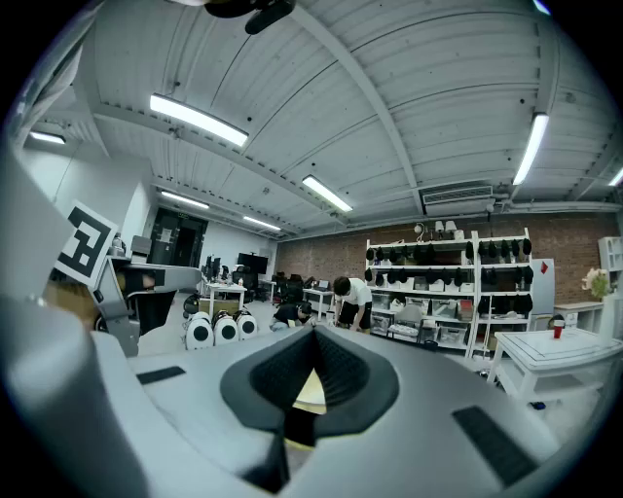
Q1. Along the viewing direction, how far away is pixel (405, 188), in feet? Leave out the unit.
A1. 8

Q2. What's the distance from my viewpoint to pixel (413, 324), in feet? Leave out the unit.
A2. 7

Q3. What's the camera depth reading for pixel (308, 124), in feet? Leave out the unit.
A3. 5

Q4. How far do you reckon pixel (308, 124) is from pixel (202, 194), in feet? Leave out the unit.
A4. 11

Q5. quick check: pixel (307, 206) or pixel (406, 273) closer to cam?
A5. pixel (406, 273)

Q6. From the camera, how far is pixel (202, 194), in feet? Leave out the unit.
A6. 10

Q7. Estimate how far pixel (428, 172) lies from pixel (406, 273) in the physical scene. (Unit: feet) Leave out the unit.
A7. 6

